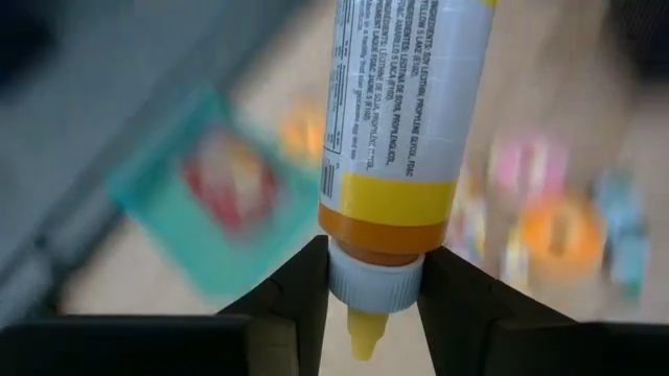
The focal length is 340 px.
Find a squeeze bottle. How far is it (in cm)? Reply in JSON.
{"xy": [410, 42], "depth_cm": 7.0}
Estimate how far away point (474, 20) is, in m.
0.07
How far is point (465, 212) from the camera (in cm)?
41.2
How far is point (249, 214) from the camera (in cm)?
45.6
